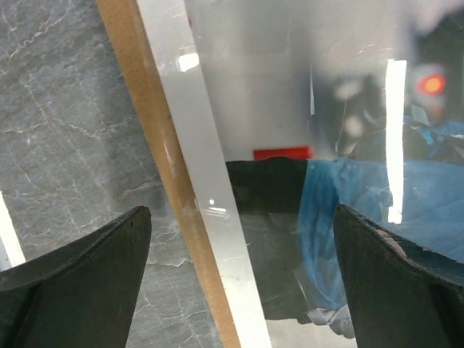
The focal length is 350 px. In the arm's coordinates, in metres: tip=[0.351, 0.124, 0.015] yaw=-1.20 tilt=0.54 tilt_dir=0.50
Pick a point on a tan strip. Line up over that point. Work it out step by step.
Tan strip: at (123, 1)
Where the gripper would land: (240, 210)
Error right in the image ≈ -0.041 m
Error up in the image ≈ 0.084 m
Image right, in the arm's axes = (cos(yaw), sin(yaw)) = (cos(-1.20), sin(-1.20)) = (0.362, -0.932)
Image up, in the arm's axes = (-sin(yaw), cos(yaw)) = (0.932, 0.362)
Move = error right × image right + error up × image up = -0.041 × (0.362, -0.932) + 0.084 × (0.932, 0.362) = (0.063, 0.069) m
Goal = tip + move = (0.351, 0.124) + (0.063, 0.069) = (0.414, 0.193) m
Distance to move = √(0.063² + 0.069²) = 0.093 m
Already lined up (within 0.02 m)? 0.093 ≥ 0.02, so no
